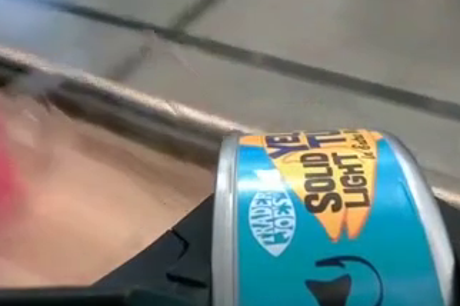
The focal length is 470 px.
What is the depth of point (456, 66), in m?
1.76
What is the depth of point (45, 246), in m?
0.24
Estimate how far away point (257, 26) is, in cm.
198.2
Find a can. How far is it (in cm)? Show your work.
Position in the image: (332, 260)
Opposite edges: (213, 252), (452, 252)
Apparent size = 452 - 213 = 239 px
Actual size ≈ 3.5 cm
Distance = focal length × actual size / apparent size = 470 × 3.5 / 239 = 6.9 cm
